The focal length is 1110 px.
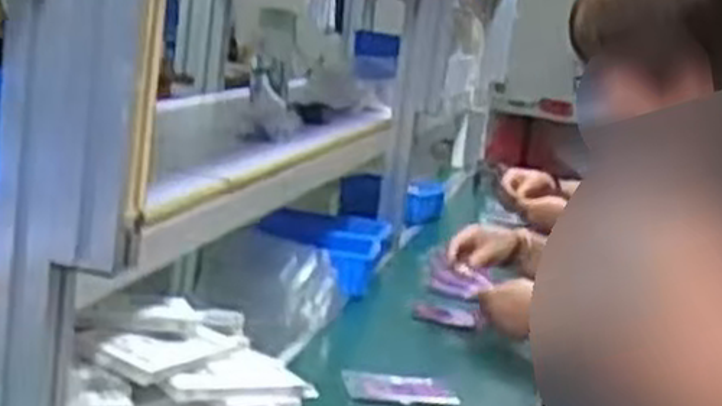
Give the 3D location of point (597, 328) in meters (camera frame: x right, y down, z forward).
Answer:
(0.182, 0.097, 0.842)

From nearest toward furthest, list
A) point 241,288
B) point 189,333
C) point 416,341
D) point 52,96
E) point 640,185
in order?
1. point 52,96
2. point 640,185
3. point 189,333
4. point 241,288
5. point 416,341

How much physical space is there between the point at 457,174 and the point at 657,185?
2018 millimetres

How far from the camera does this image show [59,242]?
0.67 metres

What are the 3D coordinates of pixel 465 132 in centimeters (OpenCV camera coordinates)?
(27.2, -18.3, 287.0)

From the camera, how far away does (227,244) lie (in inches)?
53.24

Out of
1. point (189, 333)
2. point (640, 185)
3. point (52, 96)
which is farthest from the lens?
point (189, 333)

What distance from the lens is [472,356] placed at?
147.3cm

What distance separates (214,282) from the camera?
4.390 ft

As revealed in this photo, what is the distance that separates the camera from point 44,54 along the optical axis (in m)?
0.66

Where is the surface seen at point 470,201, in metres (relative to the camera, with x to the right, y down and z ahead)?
(0.274, -0.003, 2.768)

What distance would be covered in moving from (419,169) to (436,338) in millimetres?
1271

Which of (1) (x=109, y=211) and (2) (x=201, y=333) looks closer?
(1) (x=109, y=211)

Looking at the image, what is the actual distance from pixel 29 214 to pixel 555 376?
1.421ft

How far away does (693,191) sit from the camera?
77.2cm

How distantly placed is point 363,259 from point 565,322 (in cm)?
75.6

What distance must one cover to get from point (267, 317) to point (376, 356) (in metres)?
0.18

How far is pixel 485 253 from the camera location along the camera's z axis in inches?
61.43

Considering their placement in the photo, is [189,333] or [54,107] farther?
[189,333]

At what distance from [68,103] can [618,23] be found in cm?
88.3

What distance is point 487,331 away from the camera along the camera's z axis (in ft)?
4.88

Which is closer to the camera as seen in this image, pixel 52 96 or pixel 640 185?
pixel 52 96

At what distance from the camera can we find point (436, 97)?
1.85m
